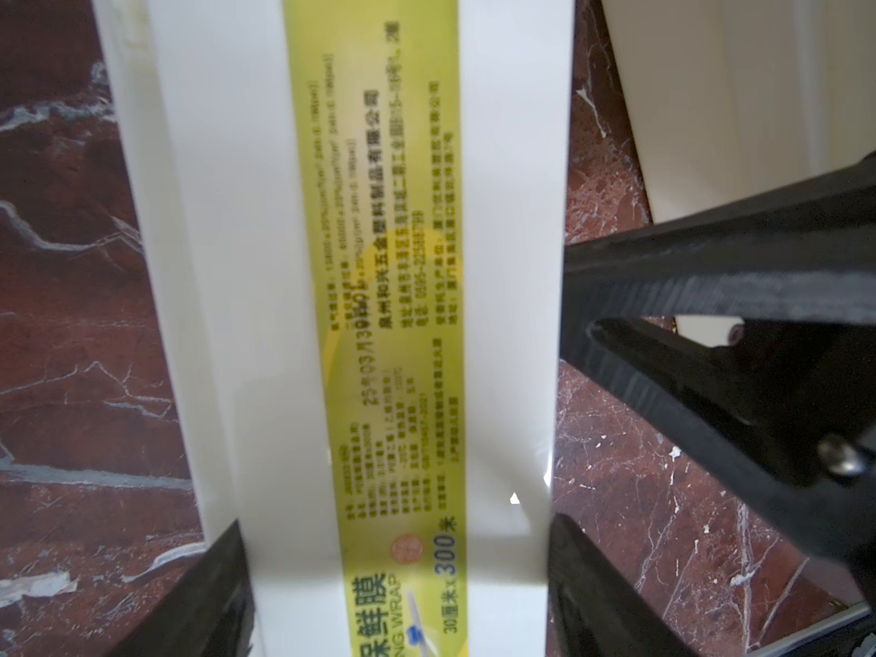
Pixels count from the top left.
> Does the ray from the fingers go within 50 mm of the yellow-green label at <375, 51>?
Nope
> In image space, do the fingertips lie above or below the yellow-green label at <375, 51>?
Below
